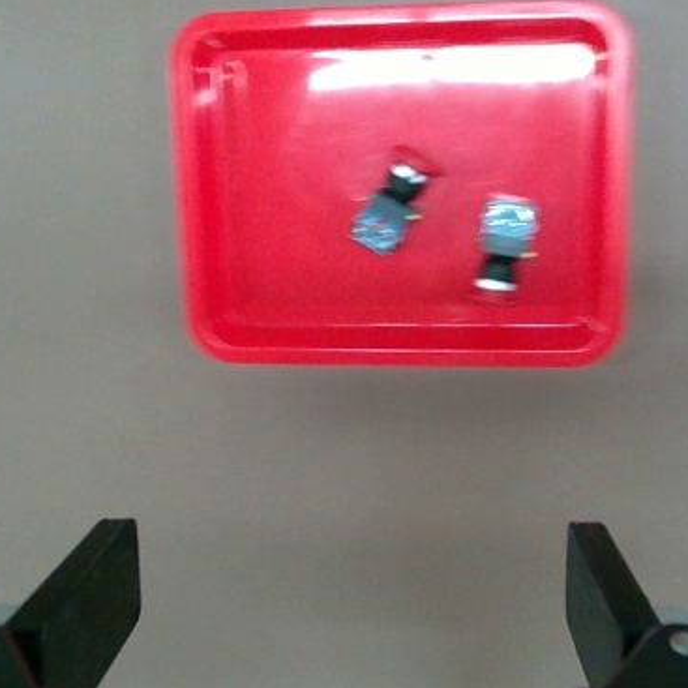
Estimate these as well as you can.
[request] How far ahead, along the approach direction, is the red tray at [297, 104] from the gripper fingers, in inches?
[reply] 16.2 in
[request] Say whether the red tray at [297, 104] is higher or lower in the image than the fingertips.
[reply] higher
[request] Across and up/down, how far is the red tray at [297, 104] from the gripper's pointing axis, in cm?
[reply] 7.1 cm to the left, 14.9 cm up
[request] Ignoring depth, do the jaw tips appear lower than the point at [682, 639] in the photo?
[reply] no
